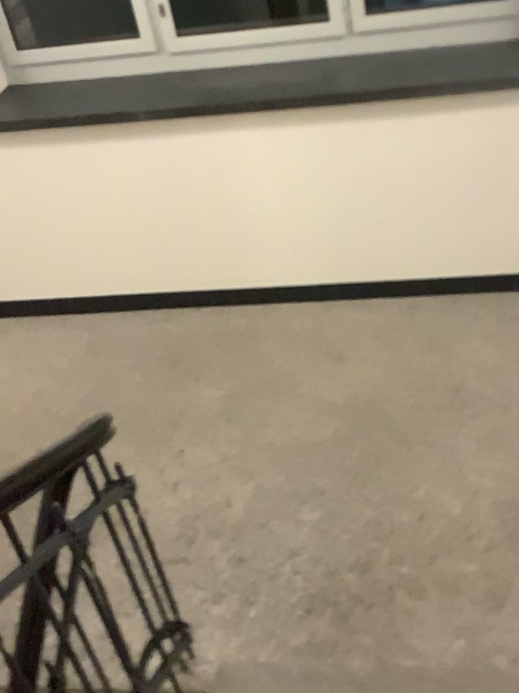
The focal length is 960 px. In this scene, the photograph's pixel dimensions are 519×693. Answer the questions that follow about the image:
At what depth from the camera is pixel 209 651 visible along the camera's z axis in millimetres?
2800

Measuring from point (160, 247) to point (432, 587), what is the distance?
207 cm

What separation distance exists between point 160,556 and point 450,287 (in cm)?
170

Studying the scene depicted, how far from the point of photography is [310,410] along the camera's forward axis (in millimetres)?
3640

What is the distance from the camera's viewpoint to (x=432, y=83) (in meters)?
3.60

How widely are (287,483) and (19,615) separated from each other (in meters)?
1.54

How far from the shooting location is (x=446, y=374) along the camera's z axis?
3650mm

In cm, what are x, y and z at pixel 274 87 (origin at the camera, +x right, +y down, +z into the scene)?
(6, -103, 377)

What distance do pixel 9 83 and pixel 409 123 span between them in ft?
5.46

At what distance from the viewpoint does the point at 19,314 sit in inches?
179

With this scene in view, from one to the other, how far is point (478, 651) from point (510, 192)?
1918mm

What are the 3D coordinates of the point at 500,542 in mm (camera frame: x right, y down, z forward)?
(753, 609, 2987)

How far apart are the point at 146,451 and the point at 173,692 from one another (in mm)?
1316

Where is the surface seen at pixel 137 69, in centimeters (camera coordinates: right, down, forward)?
(-50, -114, 392)

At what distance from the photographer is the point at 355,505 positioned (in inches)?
127

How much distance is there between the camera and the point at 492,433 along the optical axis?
337cm

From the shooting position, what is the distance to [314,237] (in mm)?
4119

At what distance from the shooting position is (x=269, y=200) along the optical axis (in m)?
4.05
